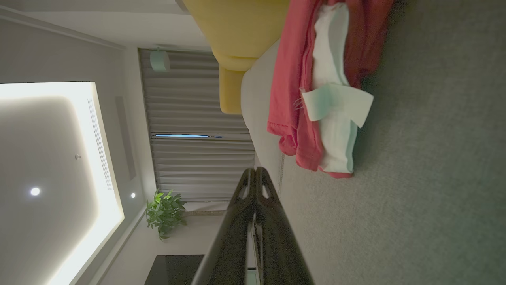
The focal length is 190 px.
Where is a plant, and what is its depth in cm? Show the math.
Pixel: (166, 209)
Edges: (165, 195), (166, 238)
Size in pixels = sqrt((166 - 165)^2 + (238 - 195)^2) = 43 px
Actual size ≈ 72.8 cm
Depth = focal length * actual size / size in pixels = 190 * 72.8 / 43 = 321.7 cm
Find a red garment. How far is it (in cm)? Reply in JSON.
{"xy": [290, 125], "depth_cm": 23.6}
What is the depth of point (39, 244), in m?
1.887
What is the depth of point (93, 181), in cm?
268.8
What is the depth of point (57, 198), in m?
2.127
